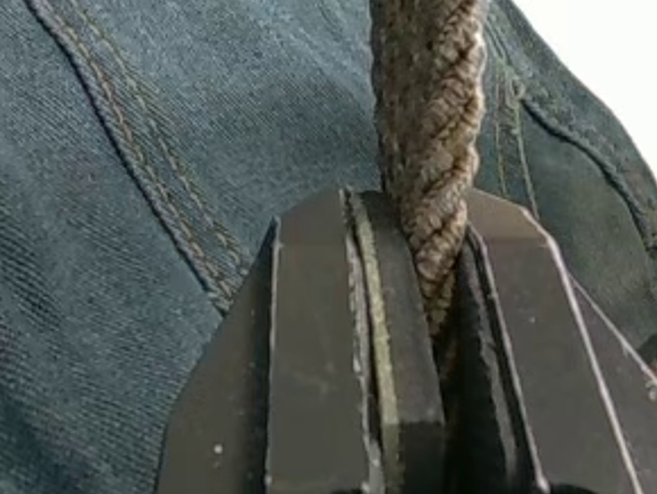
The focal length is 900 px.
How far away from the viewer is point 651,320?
11.03 inches

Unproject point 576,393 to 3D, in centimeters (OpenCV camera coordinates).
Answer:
(1.7, 1.0, 6.3)

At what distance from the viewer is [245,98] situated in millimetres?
203

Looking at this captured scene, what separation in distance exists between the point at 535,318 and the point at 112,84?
131 mm

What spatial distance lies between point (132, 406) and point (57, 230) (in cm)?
3.4

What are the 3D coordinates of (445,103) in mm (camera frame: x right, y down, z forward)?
(10, -12, 74)

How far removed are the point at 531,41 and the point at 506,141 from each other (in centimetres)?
4.8

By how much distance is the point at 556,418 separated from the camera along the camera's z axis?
61mm

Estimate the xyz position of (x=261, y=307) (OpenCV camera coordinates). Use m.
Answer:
(-0.005, 0.005, 0.070)

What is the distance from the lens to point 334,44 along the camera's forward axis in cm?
23.2

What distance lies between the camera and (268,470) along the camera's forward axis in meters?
0.059

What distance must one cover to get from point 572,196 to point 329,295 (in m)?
0.224

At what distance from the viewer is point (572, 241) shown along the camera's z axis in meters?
0.270

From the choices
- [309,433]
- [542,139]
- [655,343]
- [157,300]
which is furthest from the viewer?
[542,139]

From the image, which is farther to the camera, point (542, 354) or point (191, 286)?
point (191, 286)

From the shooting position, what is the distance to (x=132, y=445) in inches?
5.99

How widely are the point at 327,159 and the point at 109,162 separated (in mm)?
59

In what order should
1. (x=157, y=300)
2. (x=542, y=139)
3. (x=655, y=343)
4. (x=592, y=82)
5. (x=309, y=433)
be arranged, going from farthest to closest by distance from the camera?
1. (x=592, y=82)
2. (x=542, y=139)
3. (x=655, y=343)
4. (x=157, y=300)
5. (x=309, y=433)

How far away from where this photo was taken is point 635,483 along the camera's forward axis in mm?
59

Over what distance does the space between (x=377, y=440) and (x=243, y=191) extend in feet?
0.438

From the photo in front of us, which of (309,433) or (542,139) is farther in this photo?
(542,139)

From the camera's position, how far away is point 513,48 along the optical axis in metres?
0.289

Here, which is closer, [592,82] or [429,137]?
[429,137]
